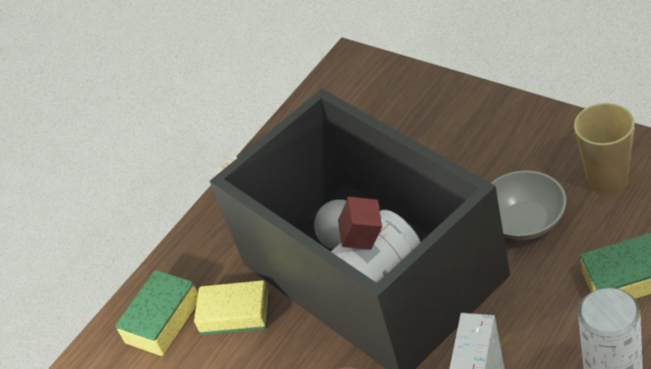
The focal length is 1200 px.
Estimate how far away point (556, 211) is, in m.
1.558
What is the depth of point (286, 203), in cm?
161.2
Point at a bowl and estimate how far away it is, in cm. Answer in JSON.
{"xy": [529, 204], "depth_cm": 158.8}
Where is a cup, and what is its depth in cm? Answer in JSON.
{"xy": [605, 157], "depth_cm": 151.4}
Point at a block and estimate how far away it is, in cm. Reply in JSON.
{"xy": [359, 223], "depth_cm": 144.8}
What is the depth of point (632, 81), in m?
2.663
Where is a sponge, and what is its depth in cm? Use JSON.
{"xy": [158, 312], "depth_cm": 155.2}
